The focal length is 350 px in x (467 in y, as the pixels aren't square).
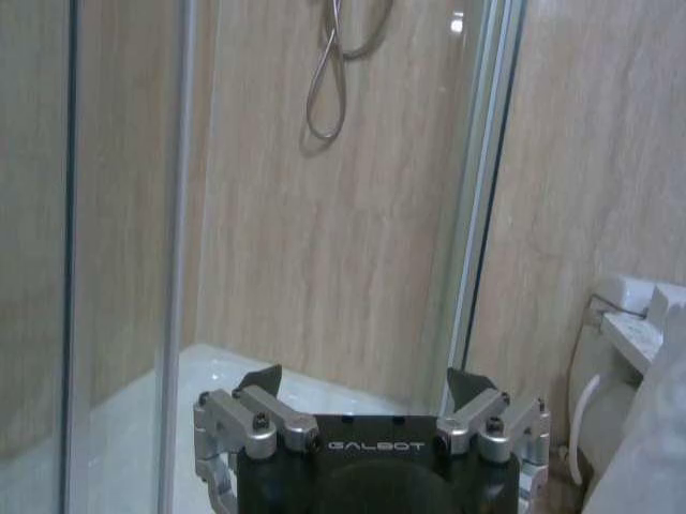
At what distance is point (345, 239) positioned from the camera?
1.171 m

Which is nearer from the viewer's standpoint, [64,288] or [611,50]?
[64,288]

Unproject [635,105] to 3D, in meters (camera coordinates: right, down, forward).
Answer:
(0.835, -0.338, 1.030)

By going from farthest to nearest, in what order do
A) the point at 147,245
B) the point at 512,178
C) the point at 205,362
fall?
the point at 205,362 > the point at 512,178 > the point at 147,245

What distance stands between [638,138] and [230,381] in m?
1.350

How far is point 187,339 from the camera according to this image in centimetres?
120.9

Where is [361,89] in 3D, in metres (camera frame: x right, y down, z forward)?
(0.041, -0.412, 1.133)

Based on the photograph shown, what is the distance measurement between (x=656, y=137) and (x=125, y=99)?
4.766 ft

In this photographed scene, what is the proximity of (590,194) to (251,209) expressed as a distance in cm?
107.3

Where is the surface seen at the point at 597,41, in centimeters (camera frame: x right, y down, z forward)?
(72.9, -48.2, 103.4)

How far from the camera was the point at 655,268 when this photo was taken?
1.045 m

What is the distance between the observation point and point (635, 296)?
89.0cm

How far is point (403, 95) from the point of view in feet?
3.663

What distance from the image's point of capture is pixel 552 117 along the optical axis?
1.063 metres

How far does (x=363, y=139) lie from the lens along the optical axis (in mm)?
1142

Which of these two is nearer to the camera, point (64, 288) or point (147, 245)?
point (64, 288)

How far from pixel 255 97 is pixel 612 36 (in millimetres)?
1096

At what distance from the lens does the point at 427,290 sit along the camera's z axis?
1.145m

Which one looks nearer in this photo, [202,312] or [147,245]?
[147,245]

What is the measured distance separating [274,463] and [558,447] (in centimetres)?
124.7

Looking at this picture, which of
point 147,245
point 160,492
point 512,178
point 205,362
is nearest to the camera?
point 160,492

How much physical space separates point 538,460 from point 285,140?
112.5 cm

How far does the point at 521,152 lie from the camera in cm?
108.1
